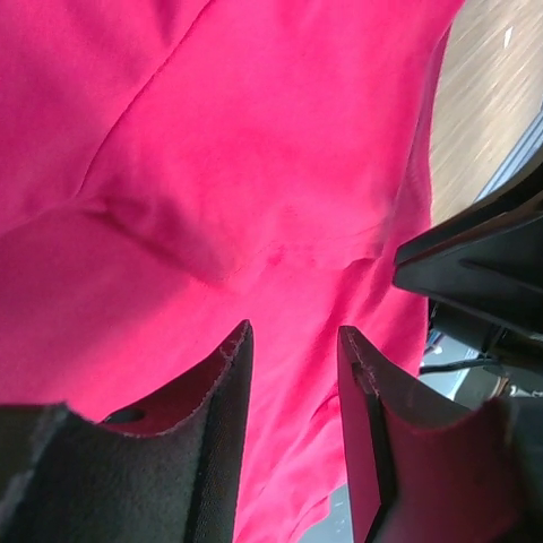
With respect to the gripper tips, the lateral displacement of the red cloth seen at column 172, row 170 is 3.5 centimeters to the left.
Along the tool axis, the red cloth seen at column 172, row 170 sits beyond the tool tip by 2.2 centimeters.
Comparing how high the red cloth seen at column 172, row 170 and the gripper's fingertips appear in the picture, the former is higher.
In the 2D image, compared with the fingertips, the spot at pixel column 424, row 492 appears lower.
